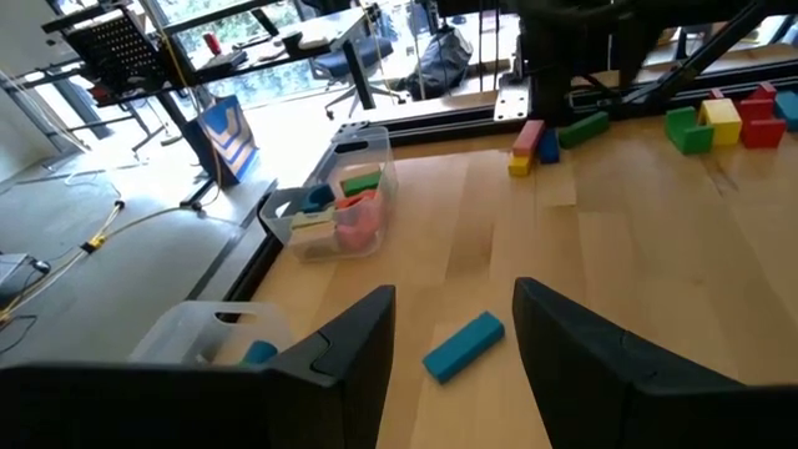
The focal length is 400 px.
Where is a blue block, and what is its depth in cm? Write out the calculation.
Pixel: (461, 346)
Edges: (430, 373), (499, 319)
Apparent size = √((499 − 430)² + (373 − 319)²) = 88 px
True size ≈ 7.8 cm
Depth = focal length × true size ÷ apparent size = 400 × 7.8 ÷ 88 = 35.5 cm
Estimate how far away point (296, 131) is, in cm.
325.6
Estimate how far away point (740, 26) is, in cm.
48.2
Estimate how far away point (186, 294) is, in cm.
197.4
